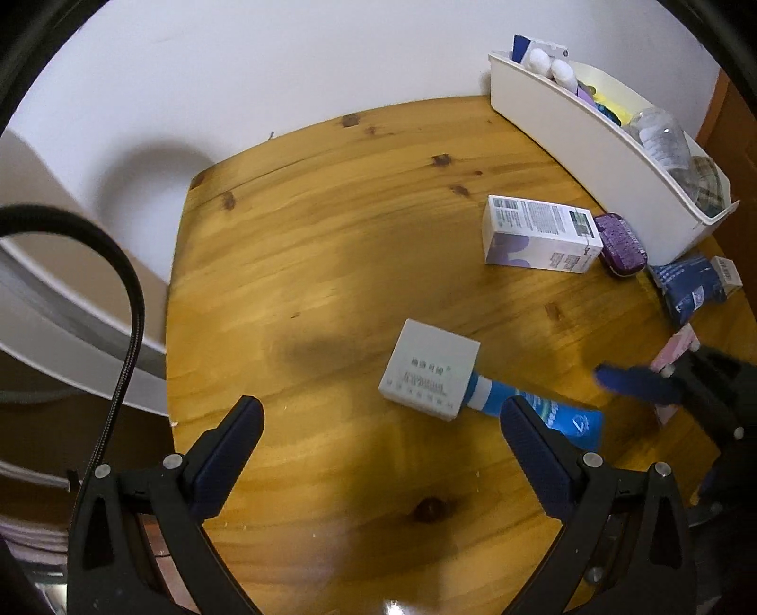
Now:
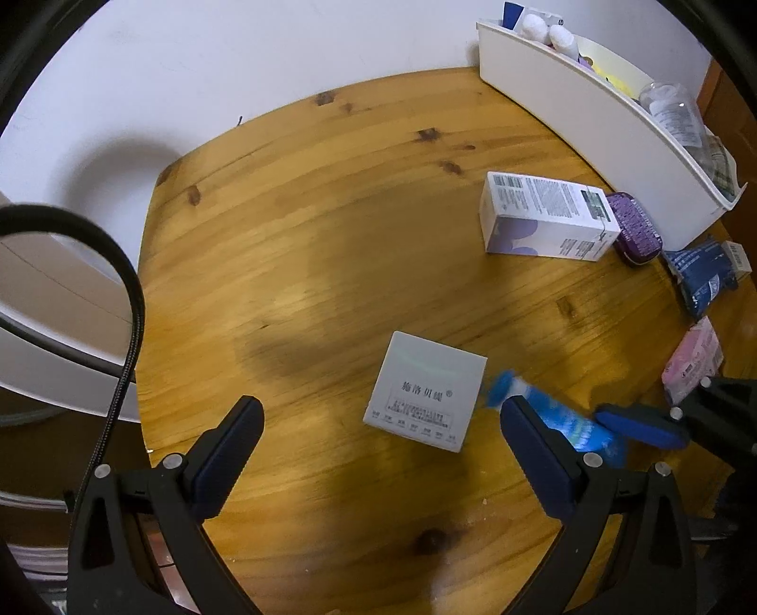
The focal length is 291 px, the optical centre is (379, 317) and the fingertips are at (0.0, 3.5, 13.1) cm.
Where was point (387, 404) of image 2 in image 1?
[398, 375]
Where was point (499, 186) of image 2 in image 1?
[497, 207]
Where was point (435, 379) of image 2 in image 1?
[437, 357]
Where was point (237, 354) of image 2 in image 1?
[265, 339]
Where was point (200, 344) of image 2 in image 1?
[231, 329]
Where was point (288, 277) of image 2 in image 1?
[316, 276]
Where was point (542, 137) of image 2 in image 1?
[544, 163]
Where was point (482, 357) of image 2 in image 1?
[477, 342]
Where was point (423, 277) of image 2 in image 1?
[431, 282]
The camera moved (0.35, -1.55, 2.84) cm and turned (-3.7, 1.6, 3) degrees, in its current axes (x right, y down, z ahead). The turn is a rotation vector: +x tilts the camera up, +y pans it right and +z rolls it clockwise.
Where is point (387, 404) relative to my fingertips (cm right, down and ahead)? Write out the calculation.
Match in image 1: (398, 375)
Lens distortion: small
Corrected for the turn = (398, 375) rotated by (3.7, -1.6, -3) degrees = (392, 355)
Shift in y = 355 - 404 = -49 px
Pixels from centre = 355 - 317 = 38 px
Depth = (focal length * move down - pixels from centre * move ahead) / shift = (291 * (-1.55) - 38 * 2.84) / (-49) = (-451.05 - 107.92) / (-49) = -558.97 / (-49) = 11.4 cm
Right of the camera = (x - centre x) * depth / focal length = (387 - 379) * 11.4 / 291 = 0.3 cm
Down from the camera = (y - centre y) * depth / focal length = (404 - 317) * 11.4 / 291 = 3.4 cm
Offset = (right, down, depth) - fingertips = (0.3, 3.4, 11.4) - (0.0, 3.5, 13.1) = (0.3, -0.1, -1.7) cm
Would closing now pinch that exact spot? yes
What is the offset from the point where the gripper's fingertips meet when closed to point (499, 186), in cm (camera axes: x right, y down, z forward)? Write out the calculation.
Match in image 1: (497, 207)
Lens distortion: large, but it has little effect on this depth
Corrected for the turn = (497, 207) rotated by (3.7, -1.6, -3) degrees = (484, 180)
Shift in x = 484 - 499 = -15 px
Pixels from centre = 484 - 379 = 105 px
Depth = (focal length * move right - pixels from centre * move ahead) / shift = (291 * 0.35 - 105 * 2.84) / (-15) = (101.85 - 298.2) / (-15) = -196.35 / (-15) = 13.1 cm
Right of the camera: about 6.3 cm
Down from the camera: about -6.8 cm
Offset = (right, down, depth) - fingertips = (6.3, -6.8, 13.1) - (0.0, 3.5, 13.1) = (6.3, -10.3, 0.0) cm
Would closing now pinch that exact spot? no
